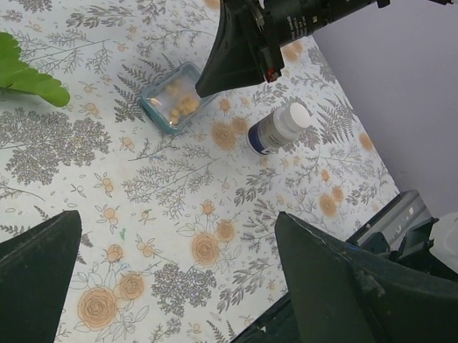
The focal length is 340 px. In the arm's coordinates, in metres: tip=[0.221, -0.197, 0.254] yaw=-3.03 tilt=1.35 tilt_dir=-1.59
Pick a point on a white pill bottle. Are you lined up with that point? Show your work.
White pill bottle: at (280, 128)
Where the gripper would land, going straight down: (59, 284)
Error right in the image: about 0.246 m
Error up in the image: about 0.216 m
Image right, in the arm's axes = (cos(yaw), sin(yaw)) = (cos(-3.03), sin(-3.03)) = (-0.994, -0.111)
Image up, in the arm's axes = (-sin(yaw), cos(yaw)) = (0.111, -0.994)
Move = error right * image right + error up * image up = 0.246 * (-0.994, -0.111) + 0.216 * (0.111, -0.994) = (-0.221, -0.242) m
Target = tip + move = (0.221, -0.197) + (-0.221, -0.242) = (0.000, -0.439) m
Distance to move = sqrt((-0.221)^2 + (-0.242)^2) = 0.328 m
Lined up (within 0.02 m)? 0.328 >= 0.02, so no
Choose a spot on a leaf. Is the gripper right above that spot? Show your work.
Leaf: at (2, 45)
Where the gripper would land, going straight down: (59, 284)
Error right in the image: about -0.102 m
Error up in the image: about 0.244 m
Image right, in the arm's axes = (cos(yaw), sin(yaw)) = (cos(-3.03), sin(-3.03)) = (-0.994, -0.111)
Image up, in the arm's axes = (-sin(yaw), cos(yaw)) = (0.111, -0.994)
Move = error right * image right + error up * image up = -0.102 * (-0.994, -0.111) + 0.244 * (0.111, -0.994) = (0.128, -0.231) m
Target = tip + move = (0.221, -0.197) + (0.128, -0.231) = (0.349, -0.428) m
Distance to move = sqrt(0.128^2 + (-0.231)^2) = 0.264 m
Lined up (within 0.02 m)? 0.264 >= 0.02, so no
